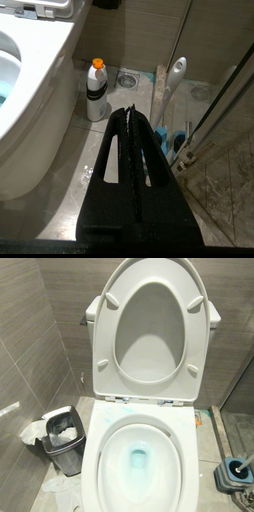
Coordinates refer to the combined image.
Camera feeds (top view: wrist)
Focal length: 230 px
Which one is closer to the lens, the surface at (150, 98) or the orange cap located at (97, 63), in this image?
The orange cap located at (97, 63).
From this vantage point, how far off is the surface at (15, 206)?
66.5 centimeters.
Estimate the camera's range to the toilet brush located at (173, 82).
46.5 centimeters.
